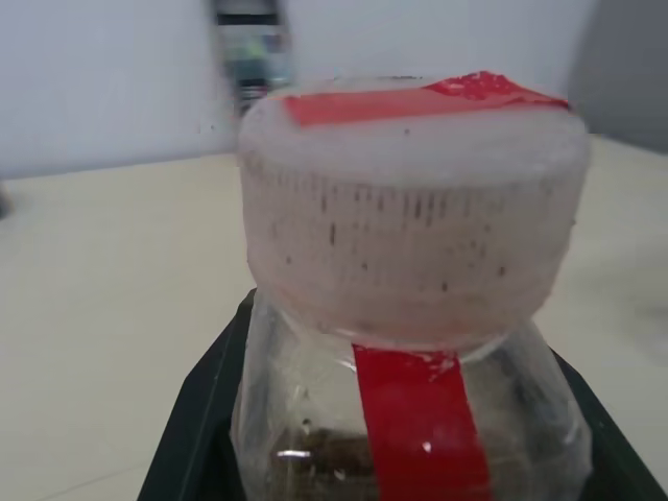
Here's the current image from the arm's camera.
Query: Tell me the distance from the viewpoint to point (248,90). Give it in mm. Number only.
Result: 460
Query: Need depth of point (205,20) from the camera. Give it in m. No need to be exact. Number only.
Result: 0.46
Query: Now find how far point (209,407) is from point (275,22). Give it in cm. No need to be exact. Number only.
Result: 52
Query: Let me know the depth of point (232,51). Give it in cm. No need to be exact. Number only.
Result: 45
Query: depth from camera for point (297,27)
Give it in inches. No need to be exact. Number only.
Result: 20
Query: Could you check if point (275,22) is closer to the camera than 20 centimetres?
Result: Nope
